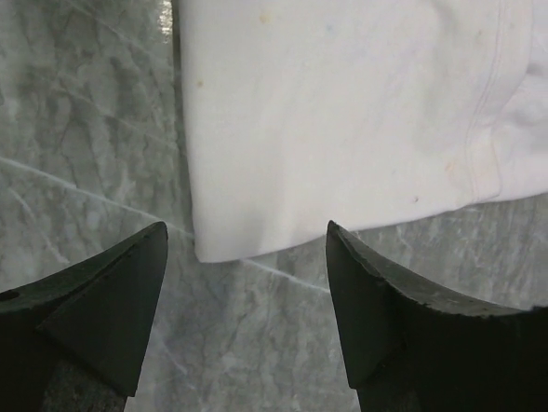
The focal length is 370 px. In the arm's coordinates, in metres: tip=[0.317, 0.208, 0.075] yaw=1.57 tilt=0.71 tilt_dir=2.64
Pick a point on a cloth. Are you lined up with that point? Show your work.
Cloth: at (358, 95)
Going straight down, the gripper lands at: (214, 200)
Gap right in the picture ≈ 0.090 m
Gap up in the picture ≈ 0.052 m
Picture right, in the arm's axes = (cos(yaw), sin(yaw)) = (cos(1.57), sin(1.57)) = (0.001, 1.000)
Picture up, in the arm's axes = (-sin(yaw), cos(yaw)) = (-1.000, 0.001)
Move = gap right · picture right + gap up · picture up = 0.090 · (0.001, 1.000) + 0.052 · (-1.000, 0.001) = (-0.052, 0.090) m
New position = tip + move = (0.317, 0.208) + (-0.052, 0.090) = (0.265, 0.298) m
Distance to move = √((-0.052)² + 0.090²) = 0.104 m
Lined up (within 0.02 m)? 0.104 ≥ 0.02, so no
